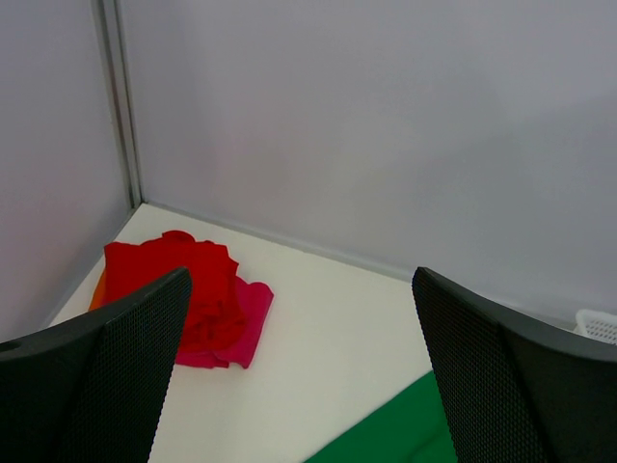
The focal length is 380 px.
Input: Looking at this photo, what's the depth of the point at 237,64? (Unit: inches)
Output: 23.3 inches.
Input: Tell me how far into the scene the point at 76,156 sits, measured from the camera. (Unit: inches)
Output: 24.0 inches.
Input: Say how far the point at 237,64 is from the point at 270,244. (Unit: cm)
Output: 37.5 centimeters.
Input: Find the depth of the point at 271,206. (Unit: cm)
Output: 79.0 centimeters.
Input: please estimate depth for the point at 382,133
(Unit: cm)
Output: 62.7 centimeters.
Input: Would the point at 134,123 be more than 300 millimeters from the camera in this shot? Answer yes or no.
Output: Yes.
